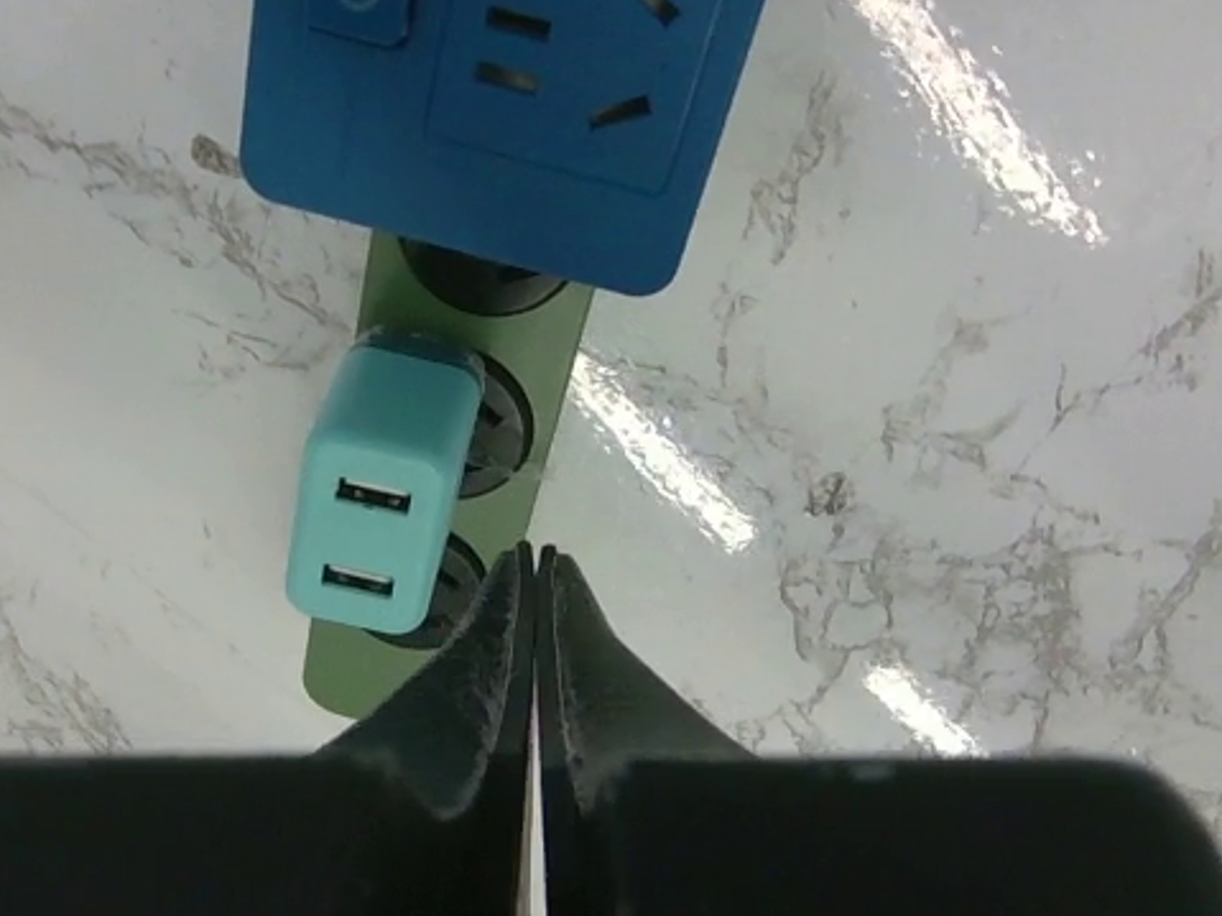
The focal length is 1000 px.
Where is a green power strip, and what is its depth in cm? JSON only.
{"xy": [559, 381], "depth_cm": 20.8}
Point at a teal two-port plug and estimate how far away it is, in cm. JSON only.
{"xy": [394, 486], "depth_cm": 16.5}
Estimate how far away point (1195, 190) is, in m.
0.20
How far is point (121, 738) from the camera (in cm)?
31.3
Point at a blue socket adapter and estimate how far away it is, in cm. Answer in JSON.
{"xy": [524, 31], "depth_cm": 11.8}
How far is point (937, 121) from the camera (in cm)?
20.2
